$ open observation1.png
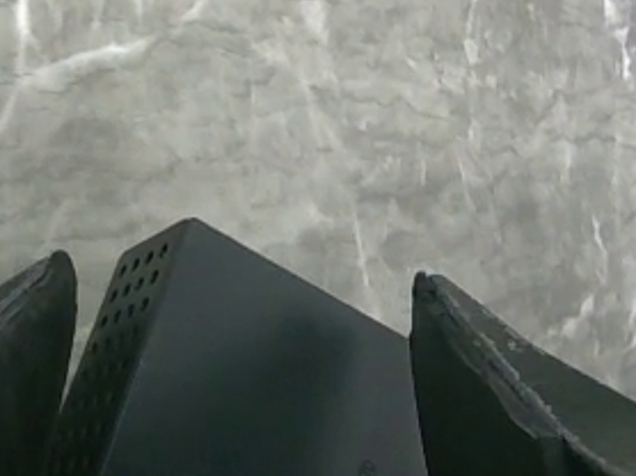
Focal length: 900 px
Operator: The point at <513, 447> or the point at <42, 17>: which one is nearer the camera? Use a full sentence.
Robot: Weighing the point at <513, 447> against the point at <42, 17> for camera distance, the nearer is the point at <513, 447>.
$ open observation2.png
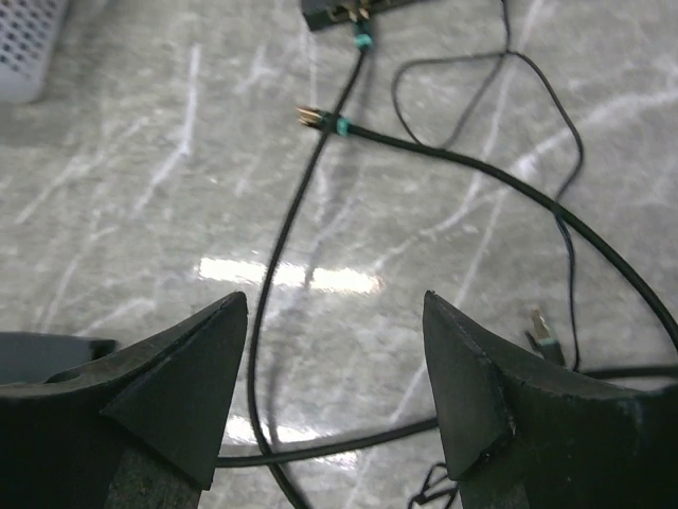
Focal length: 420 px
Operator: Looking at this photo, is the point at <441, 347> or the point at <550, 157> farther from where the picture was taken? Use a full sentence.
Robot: When the point at <441, 347> and the point at <550, 157> are compared by camera distance, the farther is the point at <550, 157>.
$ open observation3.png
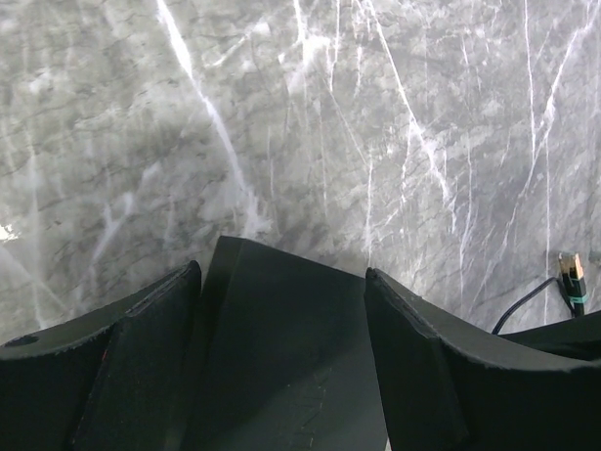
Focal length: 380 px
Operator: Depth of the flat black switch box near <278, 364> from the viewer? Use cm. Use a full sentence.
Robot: Seen from the camera, the flat black switch box near <278, 364> lies at a depth of 14.5 cm.
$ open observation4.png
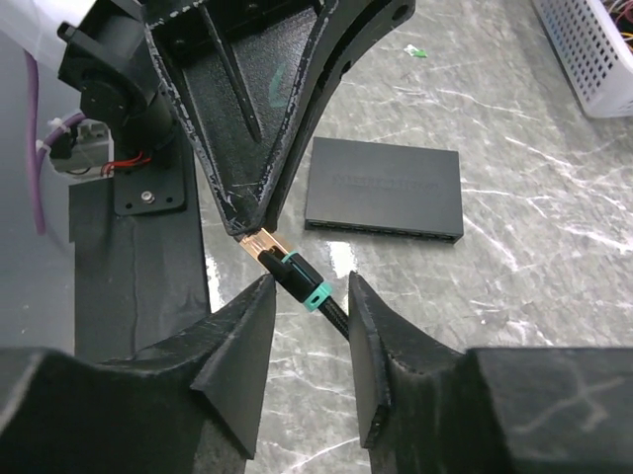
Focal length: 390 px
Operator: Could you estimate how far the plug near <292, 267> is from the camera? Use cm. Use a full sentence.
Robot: Measured from the camera, the plug near <292, 267> is 14.7 cm away.
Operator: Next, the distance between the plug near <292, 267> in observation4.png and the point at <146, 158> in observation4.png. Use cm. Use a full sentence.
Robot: The direct distance between the plug near <292, 267> in observation4.png and the point at <146, 158> in observation4.png works out to 32.8 cm.
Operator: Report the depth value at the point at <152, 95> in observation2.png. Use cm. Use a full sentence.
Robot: The camera sees the point at <152, 95> in observation2.png at a depth of 36.3 cm.
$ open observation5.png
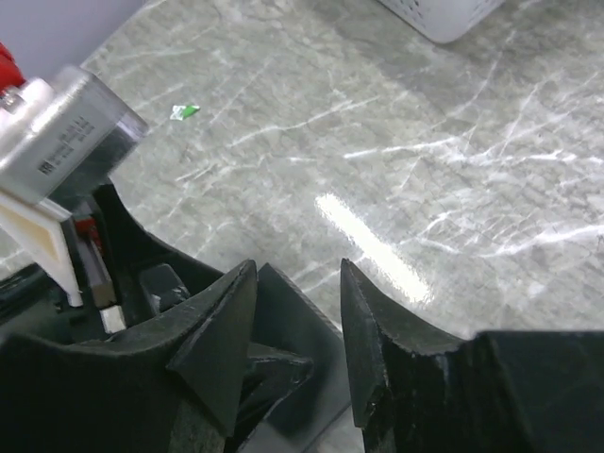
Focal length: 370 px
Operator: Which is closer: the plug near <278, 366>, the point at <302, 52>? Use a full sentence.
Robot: Between the plug near <278, 366> and the point at <302, 52>, the one more in the foreground is the plug near <278, 366>.
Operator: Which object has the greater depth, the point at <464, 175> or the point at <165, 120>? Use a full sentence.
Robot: Looking at the point at <464, 175> and the point at <165, 120>, the one further back is the point at <165, 120>.
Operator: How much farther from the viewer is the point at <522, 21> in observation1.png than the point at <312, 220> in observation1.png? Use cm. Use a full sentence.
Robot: The depth of the point at <522, 21> in observation1.png minus the depth of the point at <312, 220> in observation1.png comes out to 7.0 cm.
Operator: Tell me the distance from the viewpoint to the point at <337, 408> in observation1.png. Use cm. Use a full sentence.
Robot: Judging by eye, the point at <337, 408> in observation1.png is 15.3 cm from the camera.
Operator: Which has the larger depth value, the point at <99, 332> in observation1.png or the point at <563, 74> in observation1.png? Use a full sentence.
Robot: Looking at the point at <99, 332> in observation1.png and the point at <563, 74> in observation1.png, the one further back is the point at <563, 74> in observation1.png.
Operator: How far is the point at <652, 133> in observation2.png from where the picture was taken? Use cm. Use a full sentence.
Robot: The photo places the point at <652, 133> in observation2.png at a depth of 26.4 cm.
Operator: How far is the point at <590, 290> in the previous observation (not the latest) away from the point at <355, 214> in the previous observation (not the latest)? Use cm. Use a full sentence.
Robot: The point at <355, 214> in the previous observation (not the latest) lies at a distance from the point at <590, 290> in the previous observation (not the latest) of about 25.7 cm.
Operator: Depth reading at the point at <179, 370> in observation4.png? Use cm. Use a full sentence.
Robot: The distance between the lens and the point at <179, 370> in observation4.png is 5.7 cm.
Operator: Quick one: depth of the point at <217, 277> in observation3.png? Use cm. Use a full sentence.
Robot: The depth of the point at <217, 277> in observation3.png is 14.1 cm.
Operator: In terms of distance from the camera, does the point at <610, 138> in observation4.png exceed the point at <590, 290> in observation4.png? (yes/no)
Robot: yes
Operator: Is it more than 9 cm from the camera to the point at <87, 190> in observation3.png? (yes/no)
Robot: yes
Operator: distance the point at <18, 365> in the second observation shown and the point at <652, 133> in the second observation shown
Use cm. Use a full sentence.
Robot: The direct distance between the point at <18, 365> in the second observation shown and the point at <652, 133> in the second observation shown works out to 47.9 cm.
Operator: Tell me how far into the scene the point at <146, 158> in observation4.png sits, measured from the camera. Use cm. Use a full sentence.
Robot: Measured from the camera, the point at <146, 158> in observation4.png is 40.8 cm away.
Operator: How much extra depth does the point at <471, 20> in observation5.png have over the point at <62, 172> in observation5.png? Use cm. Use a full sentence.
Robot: The depth offset of the point at <471, 20> in observation5.png relative to the point at <62, 172> in observation5.png is 14.9 cm.
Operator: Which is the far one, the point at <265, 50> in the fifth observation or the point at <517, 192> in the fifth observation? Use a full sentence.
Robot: Of the point at <265, 50> in the fifth observation and the point at <517, 192> in the fifth observation, the one sitting further away is the point at <265, 50> in the fifth observation.
